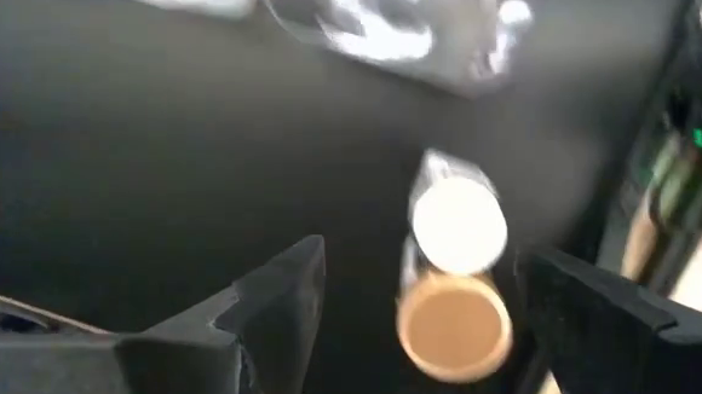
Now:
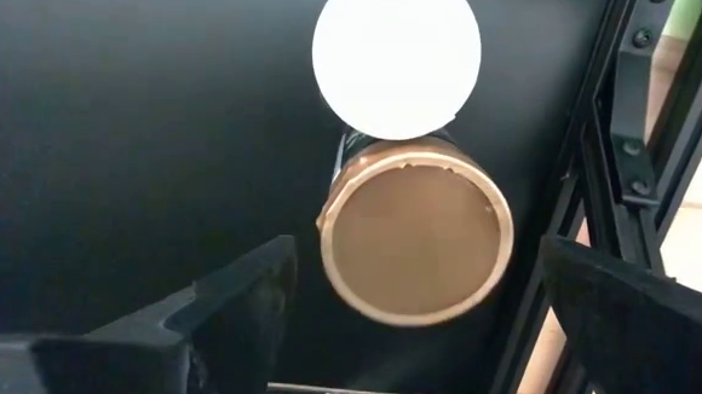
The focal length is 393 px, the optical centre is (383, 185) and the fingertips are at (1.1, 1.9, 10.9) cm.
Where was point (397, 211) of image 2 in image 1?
[449, 314]
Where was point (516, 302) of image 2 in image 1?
[522, 376]
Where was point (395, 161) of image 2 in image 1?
[452, 287]
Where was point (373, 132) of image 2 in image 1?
[442, 268]
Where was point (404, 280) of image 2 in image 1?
[446, 351]
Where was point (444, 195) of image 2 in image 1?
[477, 309]
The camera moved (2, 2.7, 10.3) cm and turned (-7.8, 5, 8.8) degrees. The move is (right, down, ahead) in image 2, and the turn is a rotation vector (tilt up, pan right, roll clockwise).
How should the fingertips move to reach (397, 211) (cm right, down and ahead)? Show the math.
Match in image 1: (449, 314)
Lens distortion: small
Corrected for the turn = (449, 314) rotated by (7.8, -5, -8.8) degrees = (427, 248)
Disparity in y = 248 - 211 = 37 px
Pixels from centre = 248 - 185 = 63 px
Depth = (focal length * move down - pixels from centre * move ahead) / disparity = (393 * 2.7 - 63 * 10.3) / 37 = (1061.1 - 648.9) / 37 = 412.2 / 37 = 11.1 cm
Right of the camera = (x - centre x) * depth / focal length = (397 - 383) * 11.1 / 393 = 0.4 cm
Down from the camera = (y - centre y) * depth / focal length = (211 - 185) * 11.1 / 393 = 0.7 cm
From the fingertips = (right, down, depth) - fingertips = (0.4, 0.7, 11.1) - (1.1, 1.9, 10.9) = (-0.7, -1.2, 0.2) cm
Between the fingers? maybe
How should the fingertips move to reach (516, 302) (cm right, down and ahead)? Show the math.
Match in image 1: (522, 376)
Lens distortion: small
Corrected for the turn = (522, 376) rotated by (7.8, -5, -8.8) degrees = (500, 291)
Disparity in x = 500 - 516 = -16 px
Pixels from centre = 500 - 383 = 117 px
Depth = (focal length * move right - pixels from centre * move ahead) / disparity = (393 * 2 - 117 * 10.3) / (-16) = (786 - 1205.1) / (-16) = -419.1 / (-16) = 26.2 cm
Right of the camera = (x - centre x) * depth / focal length = (516 - 383) * 26.2 / 393 = 8.9 cm
Down from the camera = (y - centre y) * depth / focal length = (302 - 185) * 26.2 / 393 = 7.8 cm
From the fingertips = (right, down, depth) - fingertips = (8.9, 7.8, 26.2) - (1.1, 1.9, 10.9) = (7.8, 5.9, 15.3) cm
Between the fingers? no
